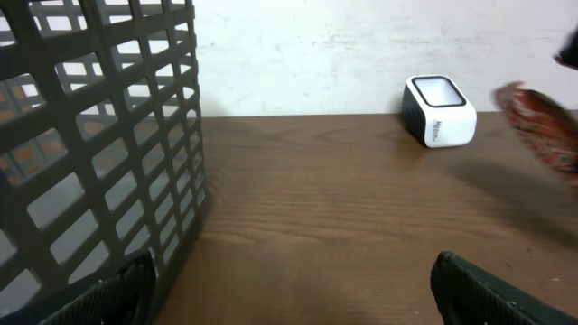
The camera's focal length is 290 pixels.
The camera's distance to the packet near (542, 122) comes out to 0.257 m.
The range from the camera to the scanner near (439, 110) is 0.457 m.
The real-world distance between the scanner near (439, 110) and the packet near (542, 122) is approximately 0.206 m.
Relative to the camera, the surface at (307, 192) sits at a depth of 0.390 m.
